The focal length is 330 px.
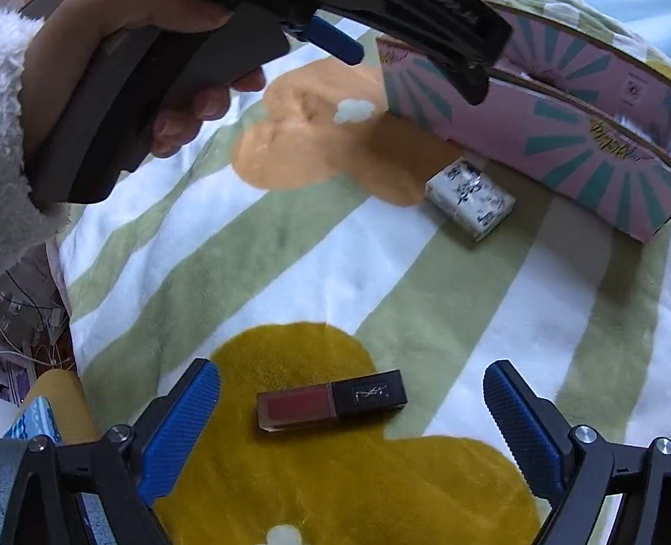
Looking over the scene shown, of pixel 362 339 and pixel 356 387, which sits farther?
pixel 362 339

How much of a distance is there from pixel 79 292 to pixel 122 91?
0.858 feet

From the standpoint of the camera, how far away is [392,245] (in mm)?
252

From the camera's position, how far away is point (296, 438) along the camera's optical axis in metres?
0.17

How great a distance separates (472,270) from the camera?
0.23m

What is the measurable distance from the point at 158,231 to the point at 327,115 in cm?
21.9

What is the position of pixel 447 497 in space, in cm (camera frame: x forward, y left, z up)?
(13.9, -5.9, -12.2)

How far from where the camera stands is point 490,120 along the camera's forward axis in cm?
24.4

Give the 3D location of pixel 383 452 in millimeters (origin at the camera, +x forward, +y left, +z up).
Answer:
(160, -26, -99)

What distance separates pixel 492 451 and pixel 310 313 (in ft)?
0.48

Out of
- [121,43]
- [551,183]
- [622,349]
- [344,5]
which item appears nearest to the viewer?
[121,43]

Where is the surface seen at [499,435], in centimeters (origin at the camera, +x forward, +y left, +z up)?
(16.2, -9.7, -9.8)

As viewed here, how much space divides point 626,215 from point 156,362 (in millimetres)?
390

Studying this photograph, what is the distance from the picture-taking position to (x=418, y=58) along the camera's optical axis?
0.24 meters

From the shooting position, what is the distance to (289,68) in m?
0.40

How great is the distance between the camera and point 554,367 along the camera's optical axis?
7.18 inches

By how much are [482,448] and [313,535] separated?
10.5 cm

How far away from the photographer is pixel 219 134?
33.9 cm

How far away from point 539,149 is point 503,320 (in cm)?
15.2

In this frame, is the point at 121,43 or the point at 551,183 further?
the point at 551,183

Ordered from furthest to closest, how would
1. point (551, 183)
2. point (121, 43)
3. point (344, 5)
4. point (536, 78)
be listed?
point (536, 78)
point (551, 183)
point (344, 5)
point (121, 43)

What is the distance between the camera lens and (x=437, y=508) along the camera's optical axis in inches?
5.34
